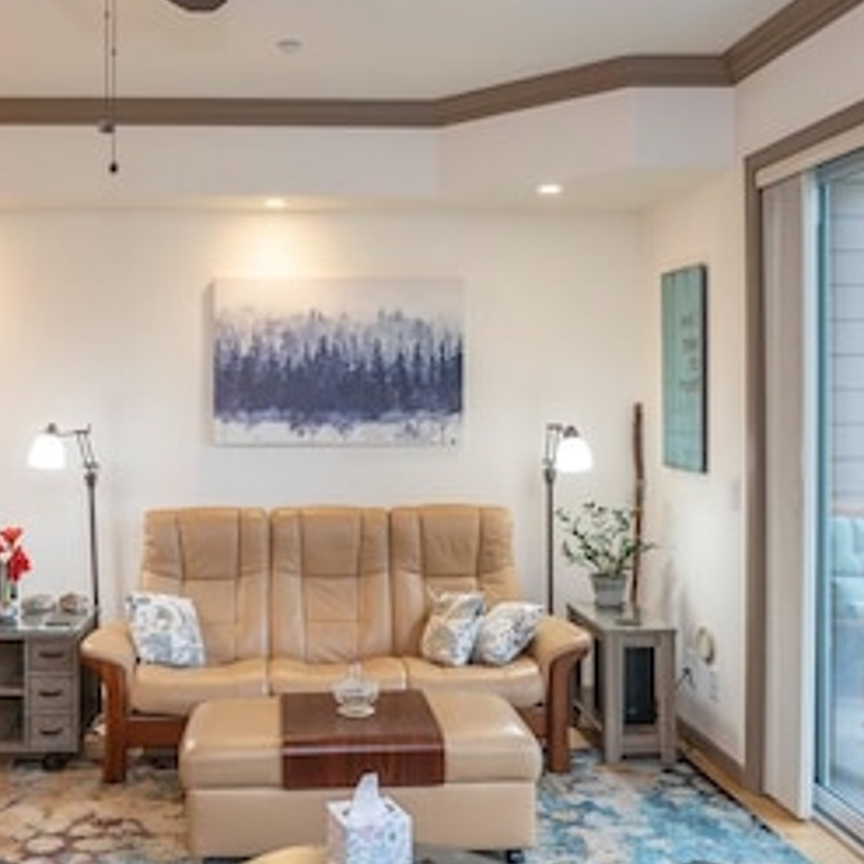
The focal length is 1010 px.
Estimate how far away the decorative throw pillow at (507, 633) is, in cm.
426.0
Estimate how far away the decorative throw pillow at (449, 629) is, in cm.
430.9
